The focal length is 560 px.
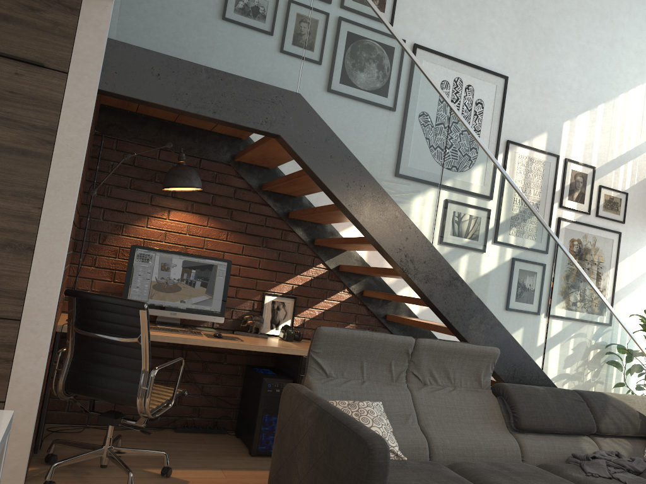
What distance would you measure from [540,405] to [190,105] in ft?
8.99

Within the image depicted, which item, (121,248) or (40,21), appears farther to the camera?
(121,248)

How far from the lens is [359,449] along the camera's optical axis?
86.5 inches

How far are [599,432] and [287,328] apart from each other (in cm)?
222

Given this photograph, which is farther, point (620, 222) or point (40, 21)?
point (620, 222)

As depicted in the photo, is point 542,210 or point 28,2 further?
point 542,210

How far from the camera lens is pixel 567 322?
4.04 metres

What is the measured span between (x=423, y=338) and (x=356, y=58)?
1.74 meters

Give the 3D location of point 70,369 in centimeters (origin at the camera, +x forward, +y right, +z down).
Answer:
(296, -133, 68)

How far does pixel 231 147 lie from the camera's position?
4259 millimetres

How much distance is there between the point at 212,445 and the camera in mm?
3863

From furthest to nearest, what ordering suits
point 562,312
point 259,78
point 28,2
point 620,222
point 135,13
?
point 620,222
point 562,312
point 259,78
point 135,13
point 28,2

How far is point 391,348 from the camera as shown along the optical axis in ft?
10.7

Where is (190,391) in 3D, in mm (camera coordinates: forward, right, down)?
(4134, -981, 1107)

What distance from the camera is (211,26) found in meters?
3.05

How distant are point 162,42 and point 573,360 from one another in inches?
136

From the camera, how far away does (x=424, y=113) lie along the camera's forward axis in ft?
11.7

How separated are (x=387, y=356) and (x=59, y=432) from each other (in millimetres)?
2193

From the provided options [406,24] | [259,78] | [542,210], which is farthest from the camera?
[542,210]

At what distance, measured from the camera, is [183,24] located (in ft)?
9.83

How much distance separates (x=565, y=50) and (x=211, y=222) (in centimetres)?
397

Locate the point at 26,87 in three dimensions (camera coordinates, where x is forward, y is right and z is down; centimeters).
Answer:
(252, -134, -70)

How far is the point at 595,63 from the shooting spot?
18.9ft
